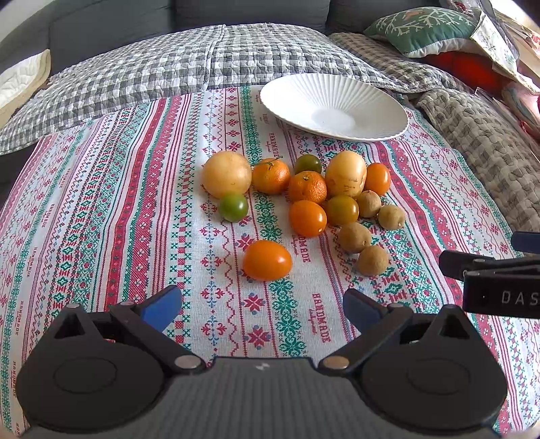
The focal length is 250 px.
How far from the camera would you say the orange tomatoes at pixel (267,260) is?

approximately 7.4 inches

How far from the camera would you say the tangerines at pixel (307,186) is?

approximately 8.9 inches

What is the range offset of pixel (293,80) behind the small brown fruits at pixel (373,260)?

approximately 6.7 inches

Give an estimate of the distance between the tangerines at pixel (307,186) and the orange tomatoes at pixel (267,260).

approximately 3.2 inches

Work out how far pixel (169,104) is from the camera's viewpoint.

approximately 14.9 inches

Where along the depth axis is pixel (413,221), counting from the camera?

approximately 9.0 inches

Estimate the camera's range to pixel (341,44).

approximately 24.1 inches

